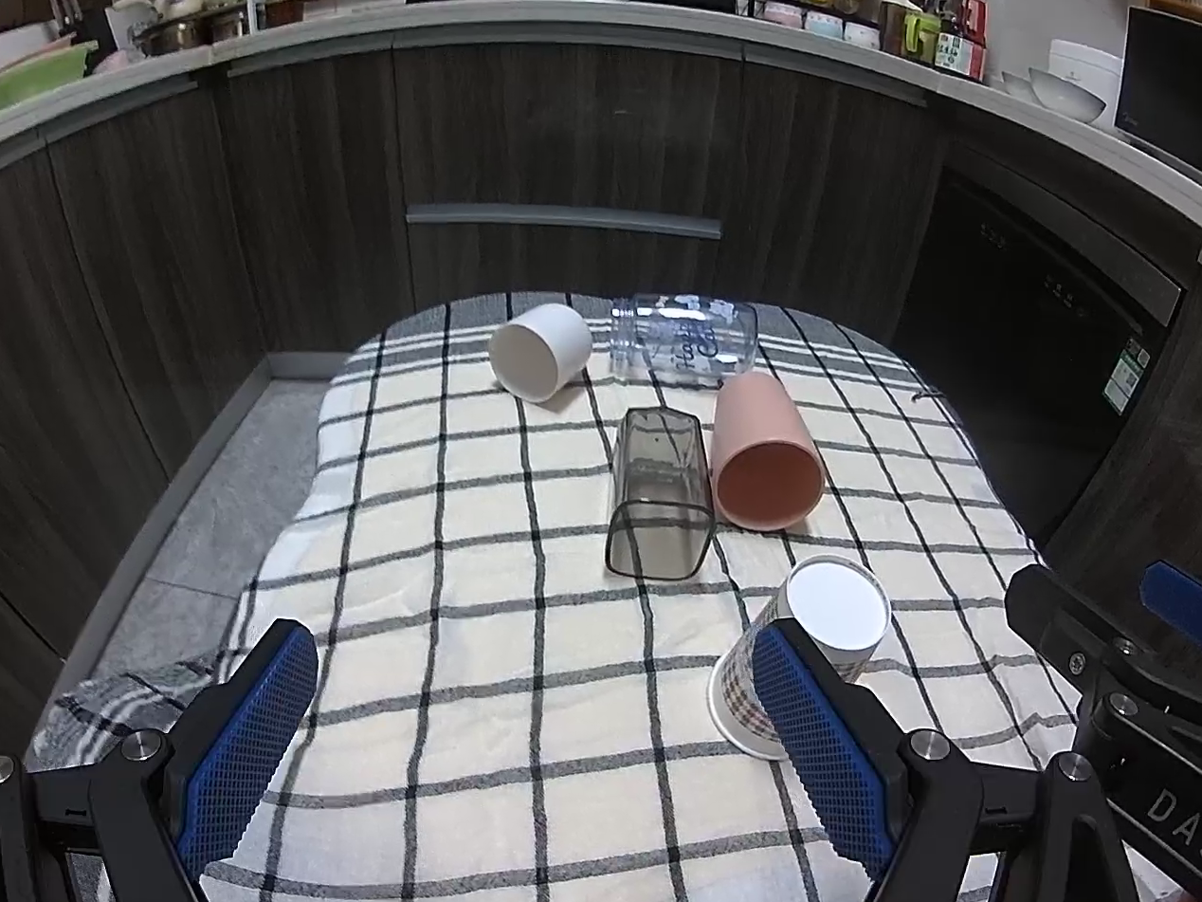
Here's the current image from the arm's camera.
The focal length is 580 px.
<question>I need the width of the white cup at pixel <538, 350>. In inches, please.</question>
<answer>3.4</answer>
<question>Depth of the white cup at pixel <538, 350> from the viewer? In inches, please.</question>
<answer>17.3</answer>
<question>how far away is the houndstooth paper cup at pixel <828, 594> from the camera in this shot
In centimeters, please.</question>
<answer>22.5</answer>
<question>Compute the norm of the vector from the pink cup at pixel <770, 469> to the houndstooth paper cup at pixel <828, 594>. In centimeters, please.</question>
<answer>16.6</answer>
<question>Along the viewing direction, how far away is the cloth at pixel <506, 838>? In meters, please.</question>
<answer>0.229</answer>
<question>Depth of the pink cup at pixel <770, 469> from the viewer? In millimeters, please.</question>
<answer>379</answer>
